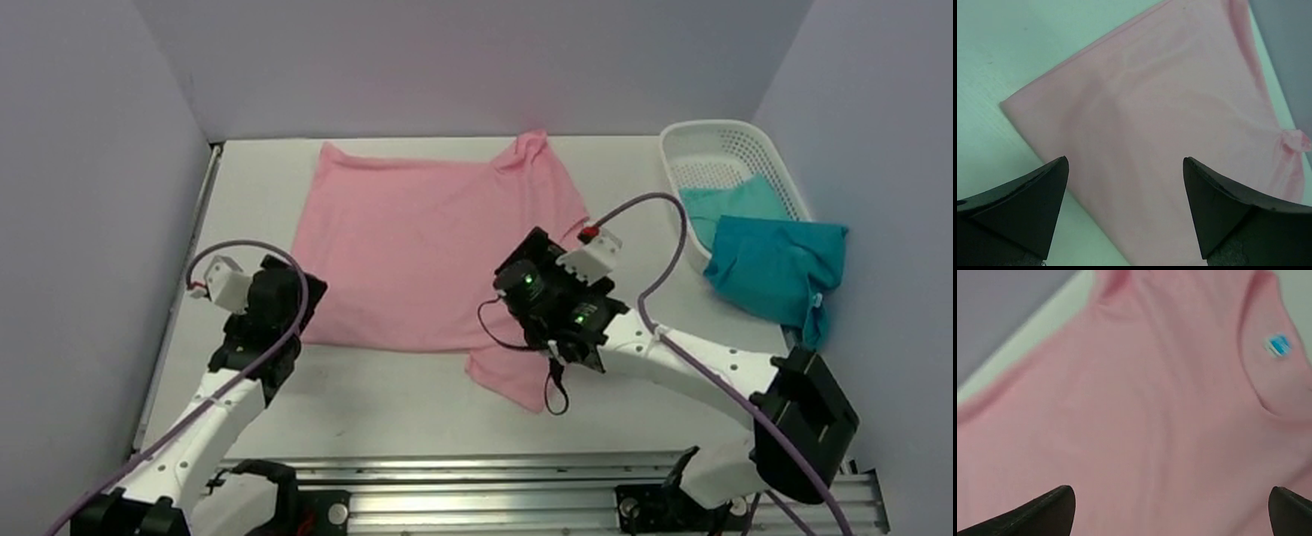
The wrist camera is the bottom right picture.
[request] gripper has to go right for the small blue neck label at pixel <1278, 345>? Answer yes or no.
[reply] yes
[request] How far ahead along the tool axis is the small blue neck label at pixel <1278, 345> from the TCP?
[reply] 0.199 meters
